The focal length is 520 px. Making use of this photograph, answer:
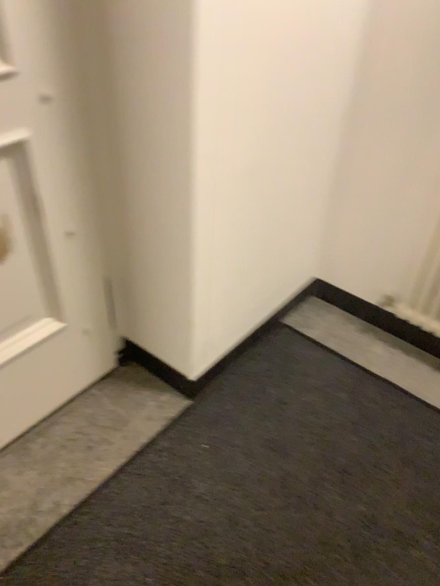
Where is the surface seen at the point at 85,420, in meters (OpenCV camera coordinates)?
(-0.43, 0.41, 1.66)

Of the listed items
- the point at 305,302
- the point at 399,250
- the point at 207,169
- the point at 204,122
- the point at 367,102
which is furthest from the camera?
the point at 305,302

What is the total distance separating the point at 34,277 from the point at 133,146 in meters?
0.43

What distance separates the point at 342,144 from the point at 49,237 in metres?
1.04

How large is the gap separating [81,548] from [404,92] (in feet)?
5.16

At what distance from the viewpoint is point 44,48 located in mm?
1108

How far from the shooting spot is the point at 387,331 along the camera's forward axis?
200 cm

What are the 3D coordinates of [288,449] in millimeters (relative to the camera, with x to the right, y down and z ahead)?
(210, 482, 1589)

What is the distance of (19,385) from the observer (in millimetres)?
1500

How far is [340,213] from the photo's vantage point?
6.29ft

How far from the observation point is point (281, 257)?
1.84 m

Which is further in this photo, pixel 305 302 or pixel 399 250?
pixel 305 302

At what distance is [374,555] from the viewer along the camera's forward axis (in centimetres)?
135

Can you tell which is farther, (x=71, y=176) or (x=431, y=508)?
(x=431, y=508)

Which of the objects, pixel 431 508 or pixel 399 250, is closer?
pixel 431 508

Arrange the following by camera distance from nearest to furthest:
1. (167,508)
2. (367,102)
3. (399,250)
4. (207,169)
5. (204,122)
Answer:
(204,122) → (207,169) → (167,508) → (367,102) → (399,250)

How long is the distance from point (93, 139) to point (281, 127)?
52cm

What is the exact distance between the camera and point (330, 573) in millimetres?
1311

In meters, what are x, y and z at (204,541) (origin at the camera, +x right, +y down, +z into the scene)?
(-0.04, 0.65, 1.36)

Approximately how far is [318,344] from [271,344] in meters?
0.18

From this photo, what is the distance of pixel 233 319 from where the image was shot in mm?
1762

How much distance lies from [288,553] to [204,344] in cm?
65

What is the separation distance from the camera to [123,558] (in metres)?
1.32
